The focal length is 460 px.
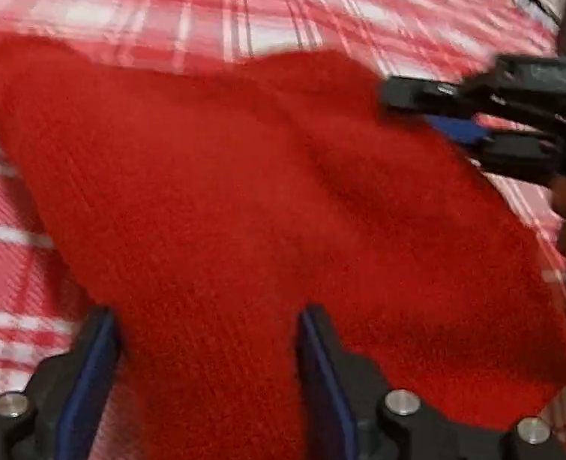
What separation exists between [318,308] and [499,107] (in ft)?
0.55

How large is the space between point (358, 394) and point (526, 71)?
0.581 ft

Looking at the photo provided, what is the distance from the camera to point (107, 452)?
0.11m

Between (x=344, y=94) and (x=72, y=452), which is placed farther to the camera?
(x=344, y=94)

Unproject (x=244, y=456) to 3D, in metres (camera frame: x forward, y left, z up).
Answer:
(0.100, 0.008, -0.054)

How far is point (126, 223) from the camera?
0.12 meters

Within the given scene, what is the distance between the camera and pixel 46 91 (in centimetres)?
14.7

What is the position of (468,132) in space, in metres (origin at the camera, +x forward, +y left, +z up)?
(0.281, -0.124, 0.061)

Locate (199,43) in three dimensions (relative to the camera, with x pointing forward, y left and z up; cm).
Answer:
(28.9, 5.4, 12.6)

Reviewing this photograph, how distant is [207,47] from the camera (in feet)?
0.95

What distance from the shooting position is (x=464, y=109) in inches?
9.43

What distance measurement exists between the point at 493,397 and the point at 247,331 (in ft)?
0.39

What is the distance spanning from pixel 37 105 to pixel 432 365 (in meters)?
0.18

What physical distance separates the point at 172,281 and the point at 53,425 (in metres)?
0.05

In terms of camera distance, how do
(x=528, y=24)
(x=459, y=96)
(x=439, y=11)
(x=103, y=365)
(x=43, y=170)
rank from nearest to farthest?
(x=103, y=365) < (x=43, y=170) < (x=459, y=96) < (x=439, y=11) < (x=528, y=24)

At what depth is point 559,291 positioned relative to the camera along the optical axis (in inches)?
9.07

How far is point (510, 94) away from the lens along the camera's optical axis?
0.19 metres

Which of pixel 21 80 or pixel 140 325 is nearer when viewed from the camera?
pixel 140 325

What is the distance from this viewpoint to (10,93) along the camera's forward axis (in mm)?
150

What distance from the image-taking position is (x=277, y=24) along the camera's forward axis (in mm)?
356

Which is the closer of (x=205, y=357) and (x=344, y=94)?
(x=205, y=357)

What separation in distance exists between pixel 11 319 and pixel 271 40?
0.28m

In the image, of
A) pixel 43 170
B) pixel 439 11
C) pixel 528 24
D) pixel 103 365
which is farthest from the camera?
pixel 528 24
